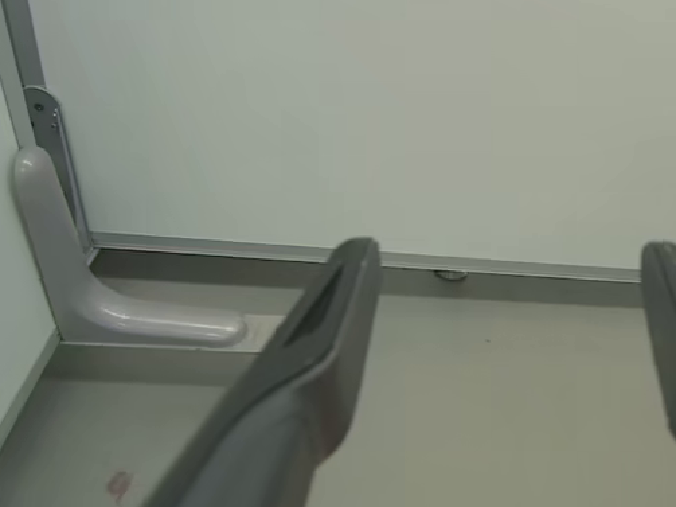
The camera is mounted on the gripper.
### What's the range from the camera to point column 356, row 108? Tell me briefly.
That's 61.8 cm.

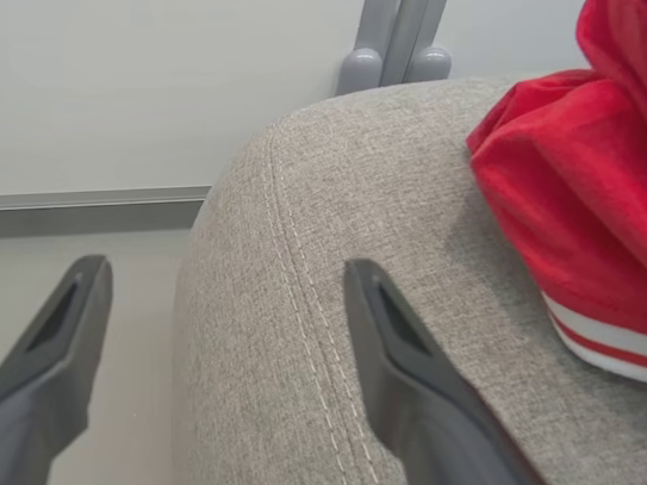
### What's the range from the camera to point column 317, row 209? Tell me briefly.
That's 23.6 cm.

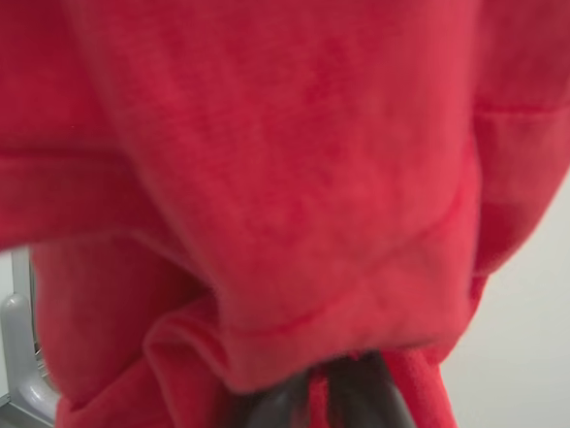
### What's the range from the camera to point column 507, row 407? Tell me briefly.
That's 55.3 cm.

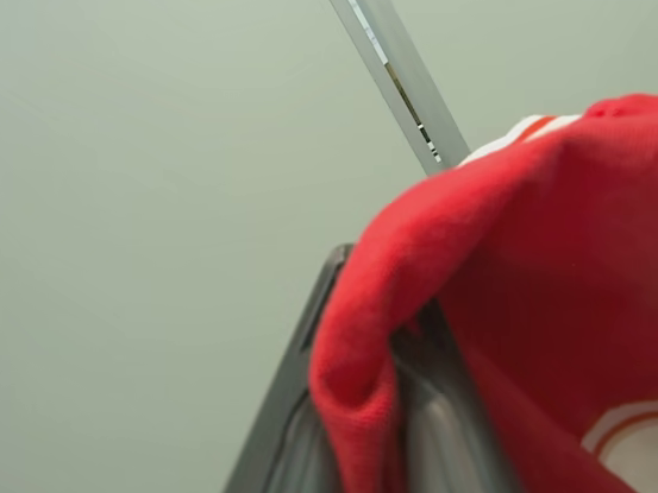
### What's the range from the camera to point column 11, row 163? Tell me briefly.
That's 48.8 cm.

